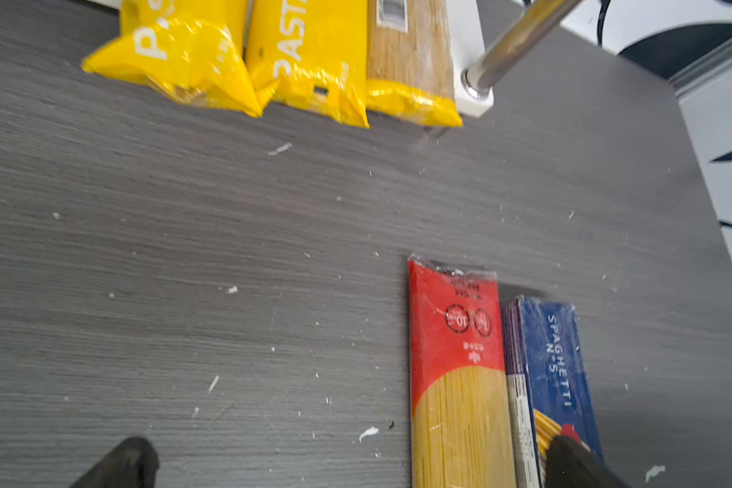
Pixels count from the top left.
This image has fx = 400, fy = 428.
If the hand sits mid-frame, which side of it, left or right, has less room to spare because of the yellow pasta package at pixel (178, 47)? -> left
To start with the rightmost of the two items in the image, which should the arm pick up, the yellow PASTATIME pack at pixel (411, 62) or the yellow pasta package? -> the yellow PASTATIME pack
